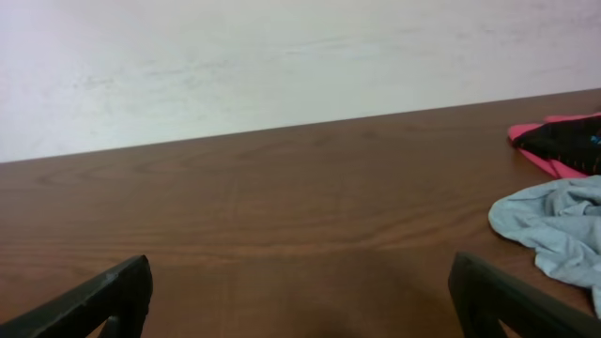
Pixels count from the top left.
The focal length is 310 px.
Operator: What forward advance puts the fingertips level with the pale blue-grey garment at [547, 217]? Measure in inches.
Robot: 6.5
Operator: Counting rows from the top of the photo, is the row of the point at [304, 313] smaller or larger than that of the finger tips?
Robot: larger
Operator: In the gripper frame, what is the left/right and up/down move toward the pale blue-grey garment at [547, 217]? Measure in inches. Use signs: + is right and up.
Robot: [9.1, -3.4]
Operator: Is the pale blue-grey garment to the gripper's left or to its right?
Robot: right
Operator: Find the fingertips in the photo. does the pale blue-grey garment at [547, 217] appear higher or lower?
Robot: higher
